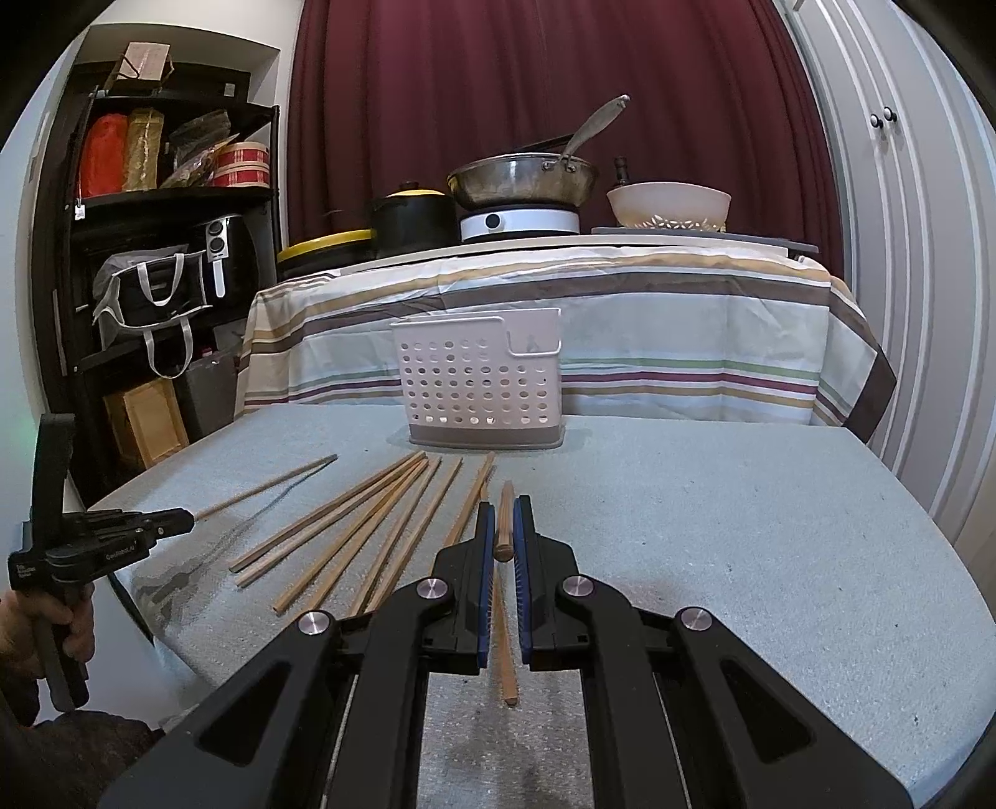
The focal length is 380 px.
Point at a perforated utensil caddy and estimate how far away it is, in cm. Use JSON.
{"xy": [480, 387], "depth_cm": 40.0}
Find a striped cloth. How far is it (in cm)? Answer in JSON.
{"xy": [623, 310], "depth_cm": 50.6}
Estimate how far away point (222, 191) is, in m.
0.740
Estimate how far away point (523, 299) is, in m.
0.549
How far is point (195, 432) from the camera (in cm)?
79.0
